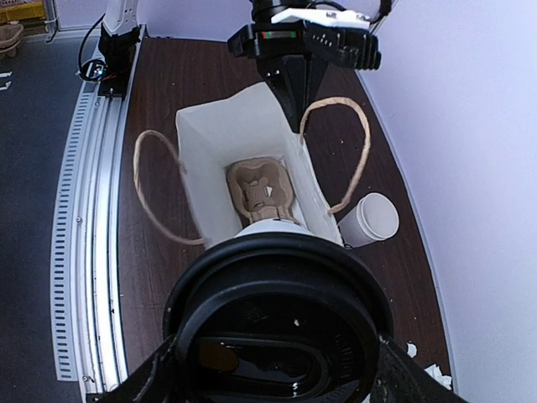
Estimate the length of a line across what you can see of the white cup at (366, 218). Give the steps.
Real size ≈ 7.5 cm
Endpoints: (359, 202), (377, 240)
Size in pixels = sqrt((377 - 359)^2 + (240 - 202)^2) = 42 px
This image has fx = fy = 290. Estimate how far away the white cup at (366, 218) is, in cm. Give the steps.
Depth = focal length * real size / size in pixels = 290 * 7.5 / 42 = 51.8 cm
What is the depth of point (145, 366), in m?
0.065
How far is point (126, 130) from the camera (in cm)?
53.4
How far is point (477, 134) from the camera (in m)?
0.540
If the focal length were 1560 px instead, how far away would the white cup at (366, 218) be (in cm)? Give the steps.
Depth = focal length * real size / size in pixels = 1560 * 7.5 / 42 = 278.6 cm
